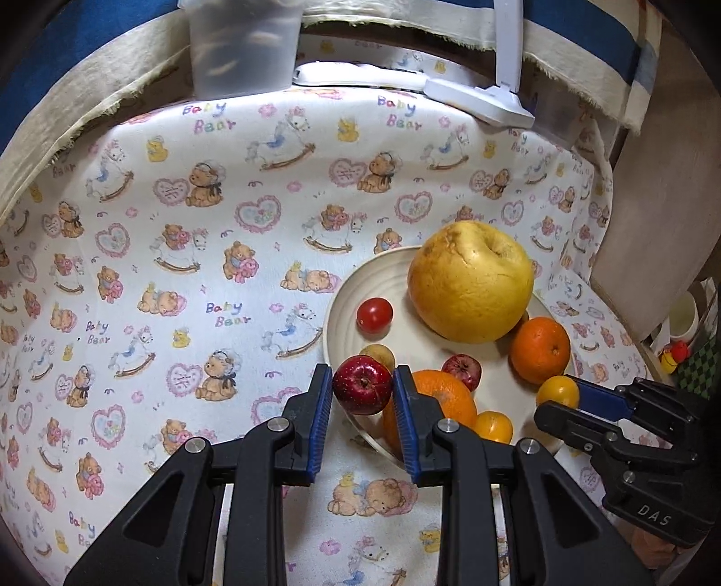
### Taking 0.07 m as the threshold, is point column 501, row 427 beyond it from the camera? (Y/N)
Y.

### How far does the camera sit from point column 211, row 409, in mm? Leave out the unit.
145

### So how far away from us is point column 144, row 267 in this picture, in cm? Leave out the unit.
18.3

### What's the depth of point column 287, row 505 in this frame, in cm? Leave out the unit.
11.6

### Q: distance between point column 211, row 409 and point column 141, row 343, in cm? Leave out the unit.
8.6

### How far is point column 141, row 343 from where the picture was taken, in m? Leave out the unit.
0.163

